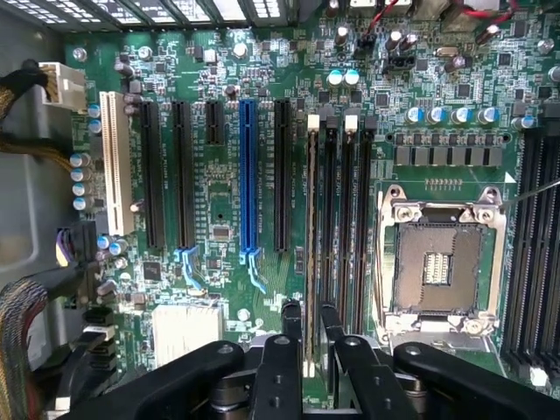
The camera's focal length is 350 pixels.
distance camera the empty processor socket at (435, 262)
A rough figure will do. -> About 8 in.
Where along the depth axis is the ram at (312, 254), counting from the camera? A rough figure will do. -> About 8 in.
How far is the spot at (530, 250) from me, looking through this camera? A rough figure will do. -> About 8 in.
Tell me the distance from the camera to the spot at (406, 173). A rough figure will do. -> About 8 in.
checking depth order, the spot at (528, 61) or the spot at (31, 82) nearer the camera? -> The spot at (31, 82).
